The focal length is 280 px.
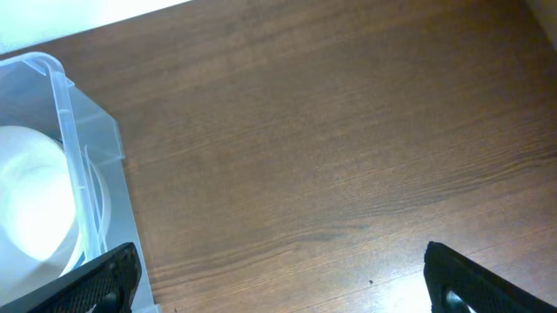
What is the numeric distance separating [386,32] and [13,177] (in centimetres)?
57.4

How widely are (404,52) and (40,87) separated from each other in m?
0.48

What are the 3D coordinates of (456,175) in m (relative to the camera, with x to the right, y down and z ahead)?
(0.255, 0.028, 0.396)

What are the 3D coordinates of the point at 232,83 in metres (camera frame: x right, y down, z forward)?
(-0.066, -0.110, 0.429)

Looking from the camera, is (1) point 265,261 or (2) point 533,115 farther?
(2) point 533,115

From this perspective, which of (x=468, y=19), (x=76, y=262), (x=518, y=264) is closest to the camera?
(x=76, y=262)

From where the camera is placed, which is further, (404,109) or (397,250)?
(404,109)

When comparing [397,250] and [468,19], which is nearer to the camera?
[397,250]

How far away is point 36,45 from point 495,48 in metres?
0.73

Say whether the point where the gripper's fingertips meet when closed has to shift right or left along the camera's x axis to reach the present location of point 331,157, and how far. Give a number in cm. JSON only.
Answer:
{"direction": "right", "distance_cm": 7.9}

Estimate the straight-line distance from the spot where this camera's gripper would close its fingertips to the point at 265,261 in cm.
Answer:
30.1

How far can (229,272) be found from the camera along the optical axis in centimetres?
37.4

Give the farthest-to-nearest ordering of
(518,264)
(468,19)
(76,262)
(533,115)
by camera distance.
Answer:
(468,19)
(533,115)
(518,264)
(76,262)

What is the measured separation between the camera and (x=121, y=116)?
0.42m

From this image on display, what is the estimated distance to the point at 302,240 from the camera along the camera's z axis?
0.38 m

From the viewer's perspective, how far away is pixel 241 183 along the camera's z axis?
398 millimetres

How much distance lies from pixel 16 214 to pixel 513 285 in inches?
19.87

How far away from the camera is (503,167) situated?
39.7 cm

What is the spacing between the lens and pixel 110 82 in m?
0.43

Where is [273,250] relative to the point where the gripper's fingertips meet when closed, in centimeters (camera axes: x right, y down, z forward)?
(-0.3, 9.3, 28.4)

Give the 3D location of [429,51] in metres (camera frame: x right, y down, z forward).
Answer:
(0.238, -0.162, 0.435)

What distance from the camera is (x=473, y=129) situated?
40.9cm

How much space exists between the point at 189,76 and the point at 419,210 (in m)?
0.39

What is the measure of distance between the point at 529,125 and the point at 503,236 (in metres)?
0.17

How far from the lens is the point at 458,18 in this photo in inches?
17.59

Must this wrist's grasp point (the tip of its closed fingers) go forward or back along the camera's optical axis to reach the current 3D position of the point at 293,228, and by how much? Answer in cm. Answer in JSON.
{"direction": "forward", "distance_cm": 29.0}

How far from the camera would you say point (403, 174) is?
39.7cm
